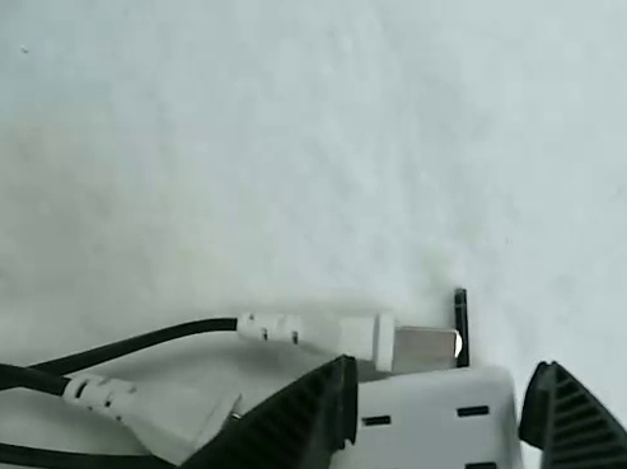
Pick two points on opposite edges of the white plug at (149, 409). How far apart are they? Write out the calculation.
Real size ≈ 1.5 cm
Opposite edges: (145, 446), (153, 385)
Apparent size = √((153 - 145)² + (446 - 385)²) = 62 px
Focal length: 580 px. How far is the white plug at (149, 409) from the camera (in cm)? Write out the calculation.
Depth = focal length · real size / apparent size = 580 · 1.5 / 62 = 14.0 cm
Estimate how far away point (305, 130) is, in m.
0.153
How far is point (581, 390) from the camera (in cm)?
11.4
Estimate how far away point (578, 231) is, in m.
0.146
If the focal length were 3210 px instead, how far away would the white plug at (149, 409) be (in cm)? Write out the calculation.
Depth = focal length · real size / apparent size = 3210 · 1.5 / 62 = 77.7 cm
